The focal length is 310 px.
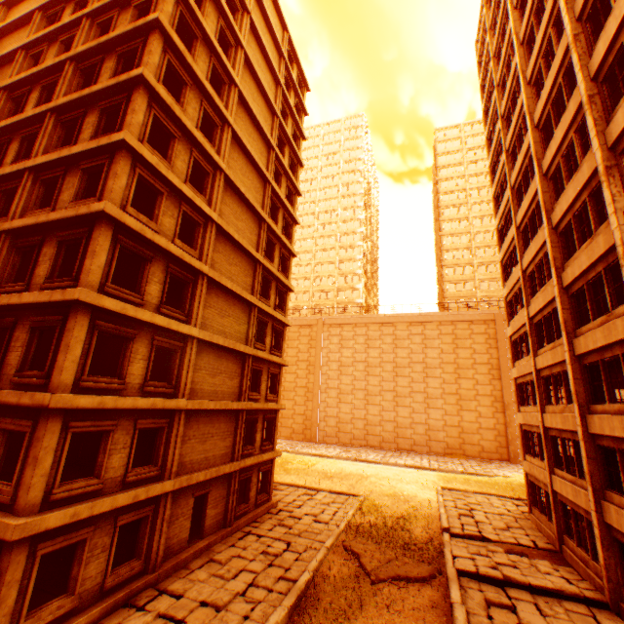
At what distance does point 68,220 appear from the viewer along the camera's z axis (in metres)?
10.9

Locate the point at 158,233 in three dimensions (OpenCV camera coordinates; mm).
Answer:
(-6222, -3180, 12641)

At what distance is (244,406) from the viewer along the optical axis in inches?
692

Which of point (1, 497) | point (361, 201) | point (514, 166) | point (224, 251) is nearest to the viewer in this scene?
point (1, 497)

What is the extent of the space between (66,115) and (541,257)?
23.8 meters

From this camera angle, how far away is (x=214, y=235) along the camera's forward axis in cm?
1597

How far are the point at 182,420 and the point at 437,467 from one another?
27.7 meters

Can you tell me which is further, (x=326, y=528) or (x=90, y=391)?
(x=326, y=528)

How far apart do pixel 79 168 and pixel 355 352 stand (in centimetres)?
3969

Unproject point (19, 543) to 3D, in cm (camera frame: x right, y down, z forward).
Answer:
(-749, 592, 798)

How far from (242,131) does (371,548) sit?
23.9 meters

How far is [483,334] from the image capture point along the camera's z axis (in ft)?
137

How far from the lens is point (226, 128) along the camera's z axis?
56.8 feet

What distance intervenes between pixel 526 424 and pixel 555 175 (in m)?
14.9

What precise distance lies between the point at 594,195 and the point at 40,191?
73.9 feet

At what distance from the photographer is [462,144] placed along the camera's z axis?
60.5 metres

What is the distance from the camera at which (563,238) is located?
47.0 feet

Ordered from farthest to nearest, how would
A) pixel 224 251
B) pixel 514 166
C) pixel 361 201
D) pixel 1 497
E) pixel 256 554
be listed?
pixel 361 201 → pixel 514 166 → pixel 224 251 → pixel 256 554 → pixel 1 497

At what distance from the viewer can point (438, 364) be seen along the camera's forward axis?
1674 inches

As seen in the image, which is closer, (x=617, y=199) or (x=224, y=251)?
(x=617, y=199)

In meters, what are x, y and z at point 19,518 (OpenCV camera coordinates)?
(-7.49, 5.29, 8.00)

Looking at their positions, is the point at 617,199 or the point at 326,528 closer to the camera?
the point at 617,199

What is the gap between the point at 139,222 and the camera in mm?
11453
